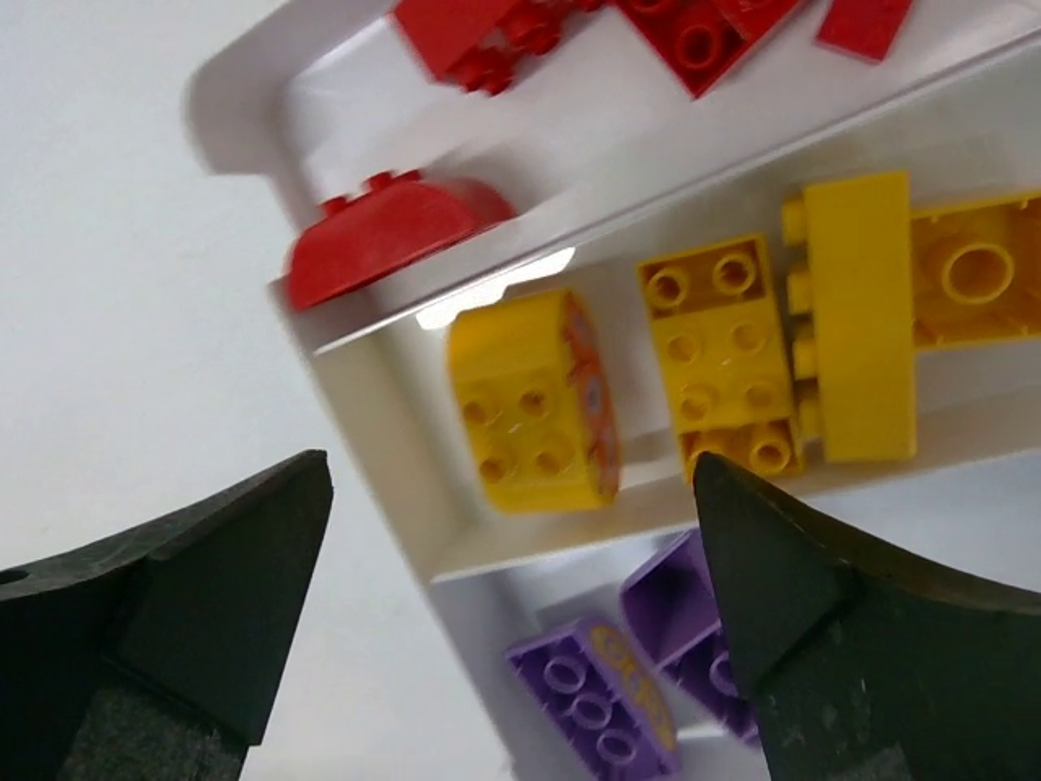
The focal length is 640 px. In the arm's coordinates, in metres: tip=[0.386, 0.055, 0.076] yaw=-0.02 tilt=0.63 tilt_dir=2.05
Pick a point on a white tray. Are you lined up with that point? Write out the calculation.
White tray: pixel (627, 187)
Going straight down, the gripper lands at: (533, 441)
Gap right in the picture ≈ 0.014 m
Gap up in the picture ≈ 0.061 m
Picture right, in the arm's axes = (cos(yaw), sin(yaw)) = (cos(-0.02), sin(-0.02)) = (1.000, -0.020)
Picture up, in the arm's axes = (-sin(yaw), cos(yaw)) = (0.020, 1.000)
Move = gap right × picture right + gap up × picture up = 0.014 × (1.000, -0.020) + 0.061 × (0.020, 1.000) = (0.015, 0.061) m
Target = tip + move = (0.386, 0.055) + (0.015, 0.061) = (0.401, 0.116) m
Distance to move = √(0.015² + 0.061²) = 0.063 m
Lined up (within 0.02 m)? 0.063 ≥ 0.02, so no
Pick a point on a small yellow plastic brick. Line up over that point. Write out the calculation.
Small yellow plastic brick: pixel (529, 383)
Going straight down, the gripper lands at: (533, 441)
Gap right in the picture ≈ -0.001 m
Gap up in the picture ≈ 0.016 m
Picture right, in the arm's axes = (cos(yaw), sin(yaw)) = (cos(-0.02), sin(-0.02)) = (1.000, -0.020)
Picture up, in the arm's axes = (-sin(yaw), cos(yaw)) = (0.020, 1.000)
Move = gap right × picture right + gap up × picture up = -0.001 × (1.000, -0.020) + 0.016 × (0.020, 1.000) = (-0.001, 0.016) m
Target = tip + move = (0.386, 0.055) + (-0.001, 0.016) = (0.385, 0.071) m
Distance to move = √((-0.001)² + 0.016²) = 0.016 m
Lined up already (within 0.02 m)? 0.016 < 0.02, so yes
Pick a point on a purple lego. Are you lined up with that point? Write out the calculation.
Purple lego: pixel (579, 667)
Going straight down, the gripper lands at: (533, 441)
Gap right in the picture ≈ 0.009 m
Gap up in the picture ≈ -0.087 m
Picture right, in the arm's axes = (cos(yaw), sin(yaw)) = (cos(-0.02), sin(-0.02)) = (1.000, -0.020)
Picture up, in the arm's axes = (-sin(yaw), cos(yaw)) = (0.020, 1.000)
Move = gap right × picture right + gap up × picture up = 0.009 × (1.000, -0.020) + (-0.087) × (0.020, 1.000) = (0.007, -0.087) m
Target = tip + move = (0.386, 0.055) + (0.007, -0.087) = (0.393, -0.032) m
Distance to move = √(0.007² + (-0.087)²) = 0.087 m
Lined up (within 0.02 m)? 0.087 ≥ 0.02, so no
